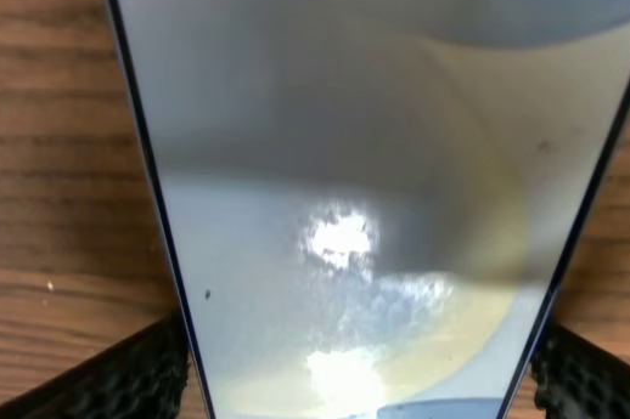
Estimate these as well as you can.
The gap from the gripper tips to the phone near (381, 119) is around 5.6 cm.
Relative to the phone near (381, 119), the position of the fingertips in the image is lower.
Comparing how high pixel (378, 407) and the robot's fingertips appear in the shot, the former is lower.
